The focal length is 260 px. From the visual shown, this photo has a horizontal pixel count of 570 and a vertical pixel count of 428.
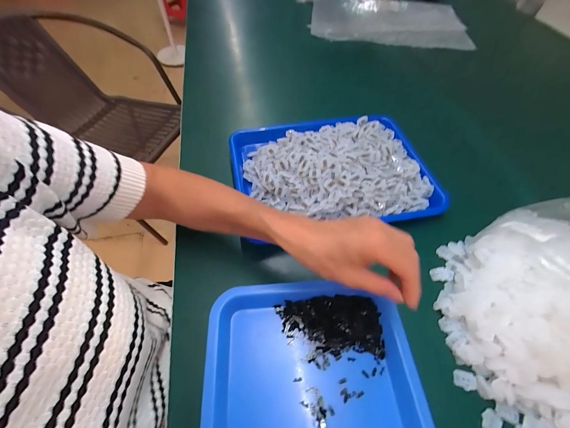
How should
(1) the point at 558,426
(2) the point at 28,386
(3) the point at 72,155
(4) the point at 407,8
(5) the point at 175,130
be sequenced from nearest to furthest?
(2) the point at 28,386, (3) the point at 72,155, (1) the point at 558,426, (4) the point at 407,8, (5) the point at 175,130

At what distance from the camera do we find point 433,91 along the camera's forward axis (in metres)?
0.944

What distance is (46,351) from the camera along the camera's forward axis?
17.7 centimetres

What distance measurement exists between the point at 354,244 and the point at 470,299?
200mm

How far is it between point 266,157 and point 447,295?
33.5 centimetres

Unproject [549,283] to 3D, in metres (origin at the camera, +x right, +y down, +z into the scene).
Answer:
(0.289, 0.075, 0.282)

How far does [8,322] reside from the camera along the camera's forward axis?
0.164m

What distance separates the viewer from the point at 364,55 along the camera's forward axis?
806mm

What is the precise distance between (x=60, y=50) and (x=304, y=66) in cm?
93.7

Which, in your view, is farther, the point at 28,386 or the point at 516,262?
the point at 516,262

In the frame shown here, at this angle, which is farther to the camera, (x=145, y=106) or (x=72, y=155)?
(x=145, y=106)

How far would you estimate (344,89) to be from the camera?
3.435 ft

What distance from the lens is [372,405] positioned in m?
0.277

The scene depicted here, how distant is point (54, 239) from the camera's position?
0.214m

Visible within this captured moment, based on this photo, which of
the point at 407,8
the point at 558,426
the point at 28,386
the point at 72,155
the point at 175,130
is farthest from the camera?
the point at 175,130

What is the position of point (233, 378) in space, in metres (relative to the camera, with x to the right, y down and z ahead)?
(-0.058, 0.188, 0.294)

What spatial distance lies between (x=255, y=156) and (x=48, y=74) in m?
1.038

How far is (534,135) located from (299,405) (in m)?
1.476

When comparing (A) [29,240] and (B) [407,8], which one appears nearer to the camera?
(A) [29,240]

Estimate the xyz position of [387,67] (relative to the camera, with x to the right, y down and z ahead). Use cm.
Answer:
(33.9, -48.6, 85.5)

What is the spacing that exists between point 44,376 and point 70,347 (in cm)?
2.0

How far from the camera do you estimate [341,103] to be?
3.752ft

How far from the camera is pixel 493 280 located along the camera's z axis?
31.4 centimetres
